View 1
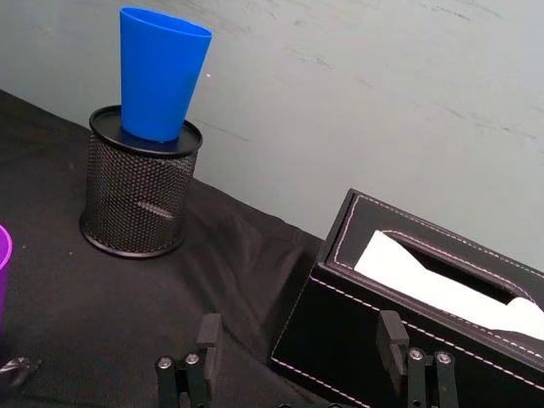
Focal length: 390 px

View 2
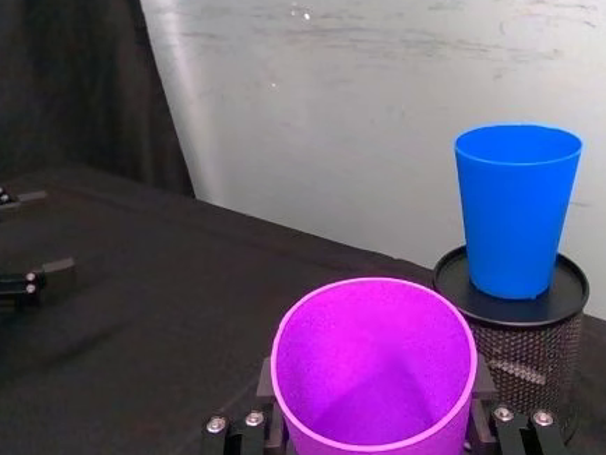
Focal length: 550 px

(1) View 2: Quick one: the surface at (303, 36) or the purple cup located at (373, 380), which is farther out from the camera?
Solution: surface at (303, 36)
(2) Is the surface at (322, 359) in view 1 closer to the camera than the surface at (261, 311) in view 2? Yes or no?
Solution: yes
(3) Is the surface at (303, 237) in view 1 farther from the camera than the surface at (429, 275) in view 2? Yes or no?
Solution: no
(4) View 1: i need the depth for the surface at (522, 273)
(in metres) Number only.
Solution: 0.29
